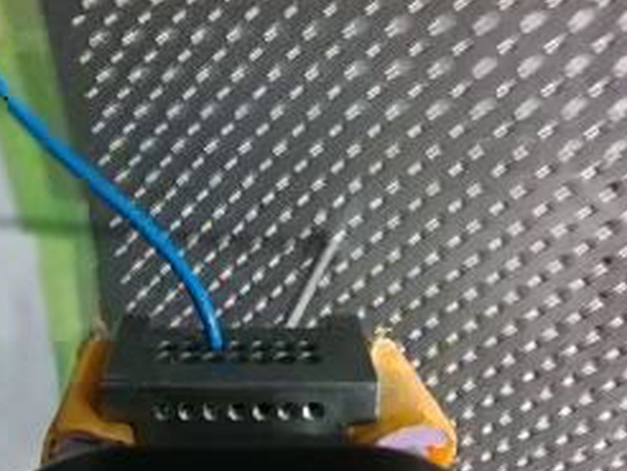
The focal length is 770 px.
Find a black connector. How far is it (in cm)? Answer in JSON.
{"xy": [238, 367], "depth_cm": 11.3}
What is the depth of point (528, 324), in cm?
41.1
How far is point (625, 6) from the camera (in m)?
0.33
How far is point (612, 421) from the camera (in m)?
0.42
